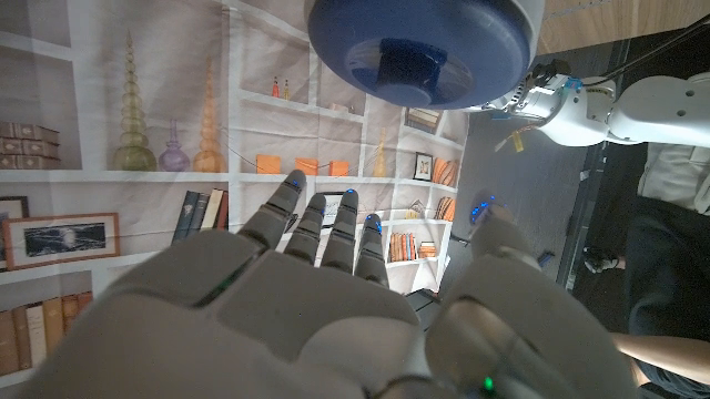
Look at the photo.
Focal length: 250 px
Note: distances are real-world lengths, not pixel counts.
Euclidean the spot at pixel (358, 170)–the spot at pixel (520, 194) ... 1045 mm
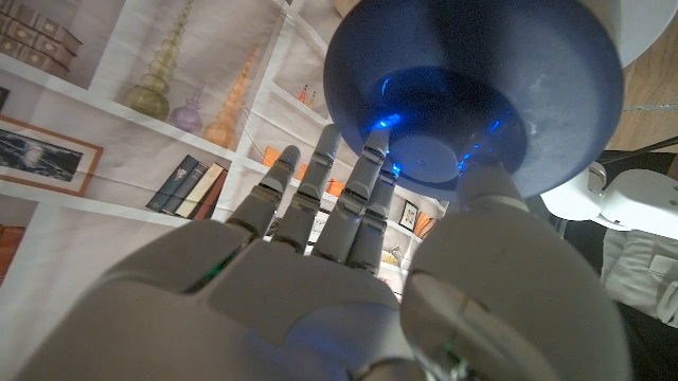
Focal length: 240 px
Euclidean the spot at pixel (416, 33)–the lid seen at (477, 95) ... 35 mm
